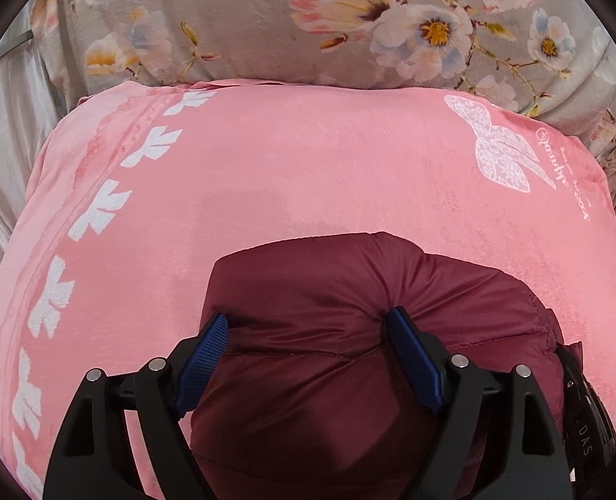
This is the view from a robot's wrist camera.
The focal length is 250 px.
| the pink plush blanket at column 305, row 177 distance from the maroon quilted jacket at column 314, row 306 | 18.9 cm |
| camera depth of the surface at column 193, row 276 | 19.9 cm |
| nearer the camera, the maroon quilted jacket at column 314, row 306 or the pink plush blanket at column 305, row 177 | The maroon quilted jacket |
